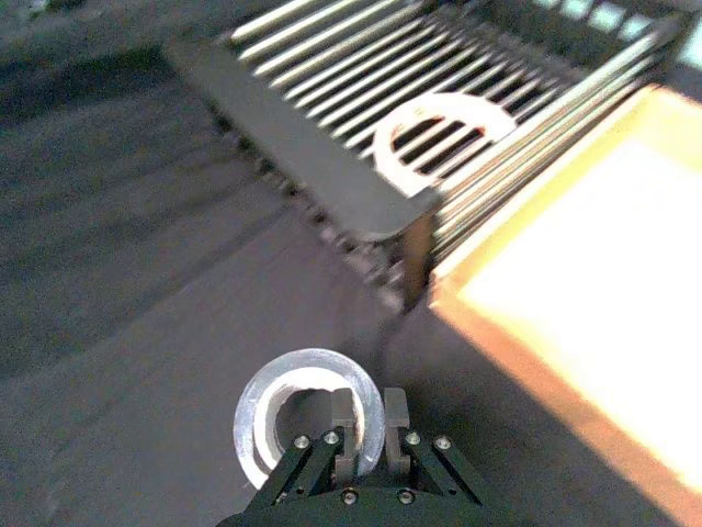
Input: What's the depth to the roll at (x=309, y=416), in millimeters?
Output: ~220 millimeters
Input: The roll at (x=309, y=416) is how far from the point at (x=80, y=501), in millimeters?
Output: ~119 millimeters
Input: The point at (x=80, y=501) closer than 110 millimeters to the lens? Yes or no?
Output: no
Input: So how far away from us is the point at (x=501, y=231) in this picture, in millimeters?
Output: ~231 millimeters
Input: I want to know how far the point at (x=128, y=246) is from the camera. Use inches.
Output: ~11.5 inches
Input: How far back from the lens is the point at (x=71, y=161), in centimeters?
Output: ~34.6 centimeters
